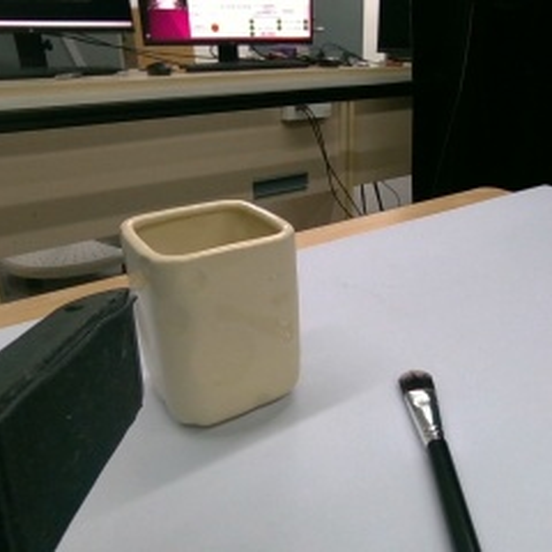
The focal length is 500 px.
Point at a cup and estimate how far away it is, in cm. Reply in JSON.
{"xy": [221, 304], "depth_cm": 25.5}
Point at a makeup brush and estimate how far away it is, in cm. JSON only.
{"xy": [415, 380], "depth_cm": 31.3}
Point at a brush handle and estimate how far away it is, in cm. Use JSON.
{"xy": [445, 474], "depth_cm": 24.2}
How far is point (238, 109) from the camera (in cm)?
120.1
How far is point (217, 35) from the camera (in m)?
1.70
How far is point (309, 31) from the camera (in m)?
1.86
